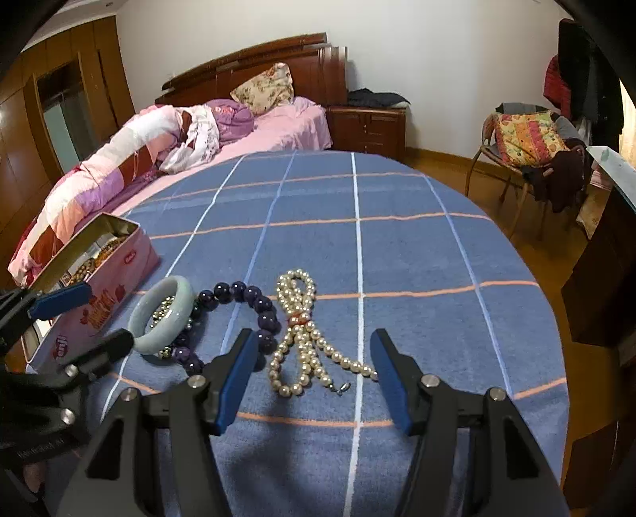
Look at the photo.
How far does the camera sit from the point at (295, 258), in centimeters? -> 20.7 centimeters.
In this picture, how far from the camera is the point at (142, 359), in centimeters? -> 15.2 centimeters.
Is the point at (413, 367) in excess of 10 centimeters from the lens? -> Nope.
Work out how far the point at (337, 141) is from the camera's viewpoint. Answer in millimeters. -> 1505 millimeters.
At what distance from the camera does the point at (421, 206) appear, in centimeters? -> 22.7 centimeters.
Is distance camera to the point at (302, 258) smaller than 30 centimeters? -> Yep.
